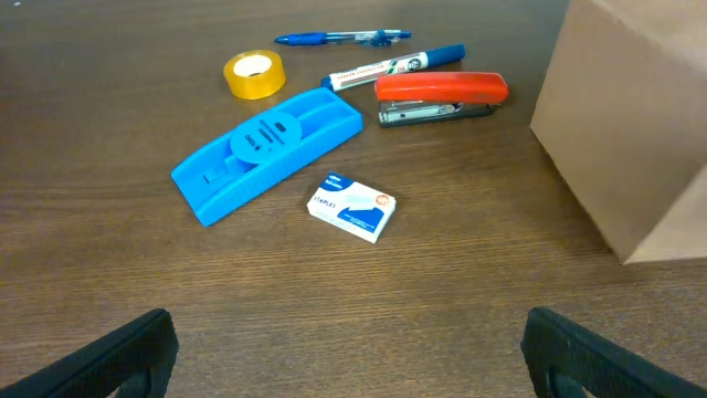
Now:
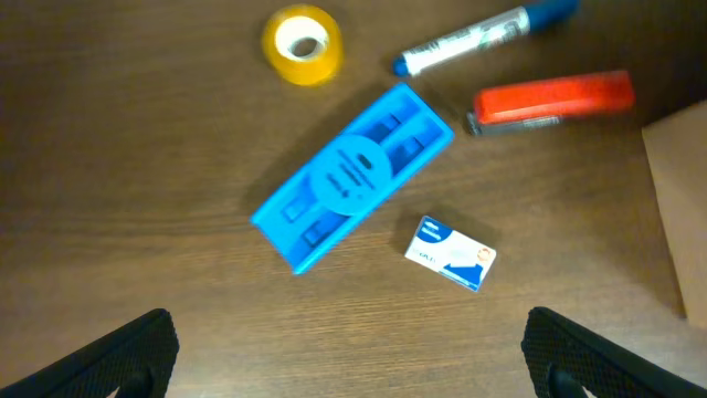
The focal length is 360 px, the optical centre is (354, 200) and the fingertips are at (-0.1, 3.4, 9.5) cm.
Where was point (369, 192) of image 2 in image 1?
[279, 147]
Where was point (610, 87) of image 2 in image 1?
[485, 79]
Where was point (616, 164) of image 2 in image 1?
[512, 147]
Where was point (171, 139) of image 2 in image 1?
[132, 132]
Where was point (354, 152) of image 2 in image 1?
[273, 121]
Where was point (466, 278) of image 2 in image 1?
[364, 220]
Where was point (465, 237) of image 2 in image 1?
[366, 187]
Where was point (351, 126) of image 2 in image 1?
[275, 107]
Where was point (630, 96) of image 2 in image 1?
[502, 85]
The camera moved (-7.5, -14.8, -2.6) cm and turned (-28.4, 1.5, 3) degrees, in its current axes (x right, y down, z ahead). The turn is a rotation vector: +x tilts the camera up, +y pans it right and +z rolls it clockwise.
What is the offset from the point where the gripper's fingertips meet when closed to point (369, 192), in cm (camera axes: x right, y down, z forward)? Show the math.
Match in image 1: (279, 147)
Lens distortion: small
With the camera's turn undone = (279, 147) rotated by (28.4, -1.5, -3) degrees = (241, -64)
Disparity in y = -64 - 192 = -256 px
Pixels from centre = -64 - 200 = -264 px
Depth = (focal length × move down - pixels from centre × move ahead) / disparity = (360 × (-14.8) - (-264) × (-2.6)) / (-256) = (-5328 - 686.4) / (-256) = -6014.4 / (-256) = 23.5 cm
Right of the camera = (x - centre x) × depth / focal length = (369 - 354) × 23.5 / 360 = 1.0 cm
Down from the camera = (y - centre y) × depth / focal length = (192 - 200) × 23.5 / 360 = -0.5 cm
From the fingertips = (right, down, depth) - fingertips = (1.0, -0.5, 23.5) - (-0.1, 3.4, 9.5) = (1.1, -3.9, 14.0) cm
Is that point where the fingertips would close? no
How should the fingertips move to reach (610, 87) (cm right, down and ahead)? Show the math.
Match in image 1: (485, 79)
Lens distortion: small
With the camera's turn undone = (485, 79) rotated by (28.4, -1.5, -3) degrees = (509, -193)
Disparity in y = -193 - 87 = -280 px
Pixels from centre = -193 - 200 = -393 px
Depth = (focal length × move down - pixels from centre × move ahead) / disparity = (360 × (-14.8) - (-393) × (-2.6)) / (-280) = (-5328 - 1021.8) / (-280) = -6349.8 / (-280) = 22.7 cm
Right of the camera ≈ 16.4 cm
Down from the camera ≈ -7.2 cm
From the fingertips = (right, down, depth) - fingertips = (16.4, -7.2, 22.7) - (-0.1, 3.4, 9.5) = (16.5, -10.6, 13.2) cm
Is that point where the fingertips would close? no
